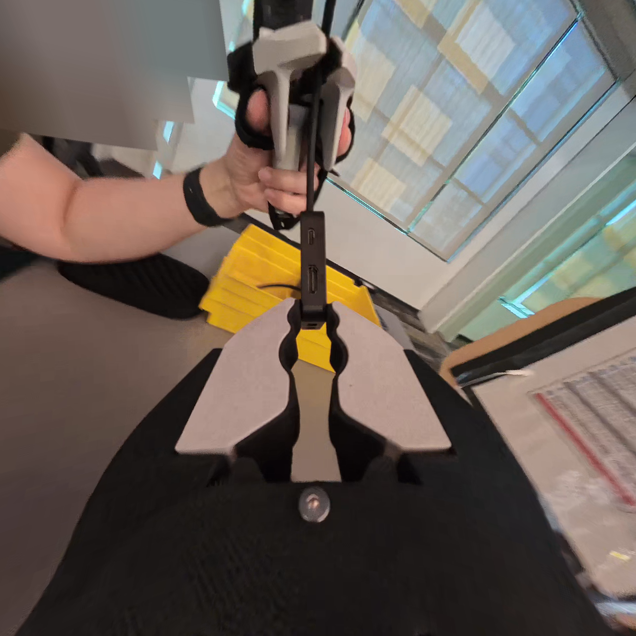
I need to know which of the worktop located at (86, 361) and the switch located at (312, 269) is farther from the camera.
worktop
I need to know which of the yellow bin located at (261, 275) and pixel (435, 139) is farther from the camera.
pixel (435, 139)
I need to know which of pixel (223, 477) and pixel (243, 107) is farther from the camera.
pixel (243, 107)
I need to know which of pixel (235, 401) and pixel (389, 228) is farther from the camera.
pixel (389, 228)
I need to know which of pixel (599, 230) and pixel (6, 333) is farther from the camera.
pixel (599, 230)
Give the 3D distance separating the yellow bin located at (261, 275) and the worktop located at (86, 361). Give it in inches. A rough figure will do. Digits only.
13
